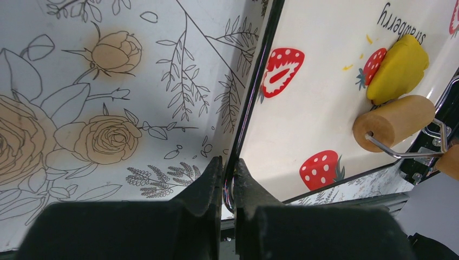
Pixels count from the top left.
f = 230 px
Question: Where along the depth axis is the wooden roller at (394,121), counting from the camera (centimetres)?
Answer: 21.4 cm

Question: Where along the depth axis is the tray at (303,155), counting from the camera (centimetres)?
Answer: 21.0 cm

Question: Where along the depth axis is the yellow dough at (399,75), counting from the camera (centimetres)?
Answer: 22.9 cm

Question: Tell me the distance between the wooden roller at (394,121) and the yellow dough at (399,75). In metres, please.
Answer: 0.051 m

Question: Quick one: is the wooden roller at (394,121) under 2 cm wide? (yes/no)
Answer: No

